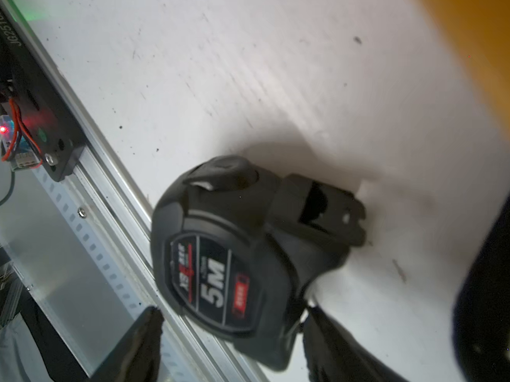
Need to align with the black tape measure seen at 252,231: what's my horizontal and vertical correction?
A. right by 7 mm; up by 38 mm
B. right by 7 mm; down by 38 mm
A. right by 7 mm; up by 38 mm
